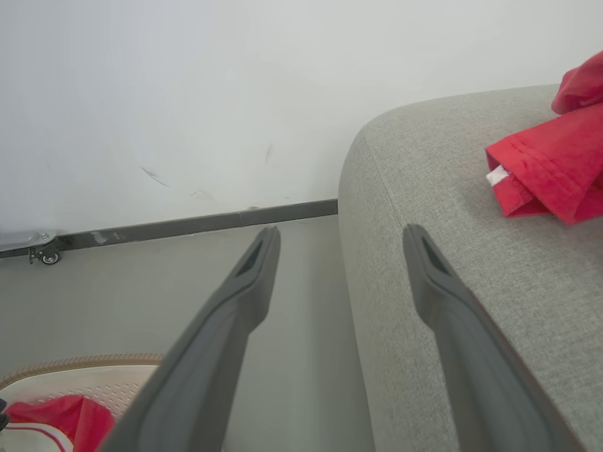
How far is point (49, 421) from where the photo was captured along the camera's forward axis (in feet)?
1.405

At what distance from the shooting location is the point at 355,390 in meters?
0.488

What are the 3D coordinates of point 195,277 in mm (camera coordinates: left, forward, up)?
(248, 739, -120)

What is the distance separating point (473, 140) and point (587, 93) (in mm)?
109

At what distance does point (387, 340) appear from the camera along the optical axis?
228mm

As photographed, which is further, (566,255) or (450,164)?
(450,164)

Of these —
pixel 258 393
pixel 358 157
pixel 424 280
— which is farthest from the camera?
pixel 258 393

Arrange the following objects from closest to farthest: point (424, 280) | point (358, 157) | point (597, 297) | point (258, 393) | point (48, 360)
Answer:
1. point (424, 280)
2. point (597, 297)
3. point (358, 157)
4. point (258, 393)
5. point (48, 360)

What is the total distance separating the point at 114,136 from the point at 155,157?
0.292 ft

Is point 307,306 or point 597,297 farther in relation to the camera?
point 307,306

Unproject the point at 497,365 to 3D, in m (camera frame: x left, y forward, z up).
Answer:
(-0.041, 0.060, -0.029)

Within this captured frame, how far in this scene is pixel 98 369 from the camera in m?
0.431

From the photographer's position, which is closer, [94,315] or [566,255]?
[566,255]

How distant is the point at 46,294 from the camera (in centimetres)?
76.0

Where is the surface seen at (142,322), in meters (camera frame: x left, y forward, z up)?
(0.331, 0.656, -0.203)

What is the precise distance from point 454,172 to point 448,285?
0.204m

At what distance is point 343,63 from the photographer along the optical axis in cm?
62.1

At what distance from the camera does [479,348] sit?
0.064 metres

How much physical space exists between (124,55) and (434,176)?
2.061ft

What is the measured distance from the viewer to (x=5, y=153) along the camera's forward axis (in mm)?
731

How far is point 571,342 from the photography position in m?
0.137

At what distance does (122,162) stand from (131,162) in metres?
0.021

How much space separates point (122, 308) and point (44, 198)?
36.0 cm
